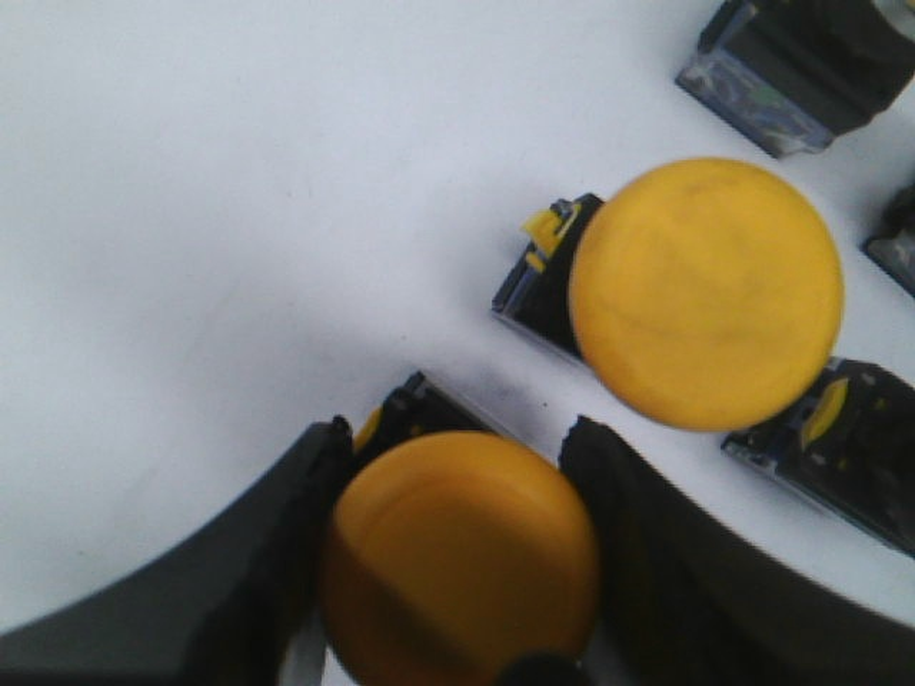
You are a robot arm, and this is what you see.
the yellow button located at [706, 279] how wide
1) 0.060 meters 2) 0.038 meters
2
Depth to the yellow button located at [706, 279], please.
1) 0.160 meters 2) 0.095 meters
2
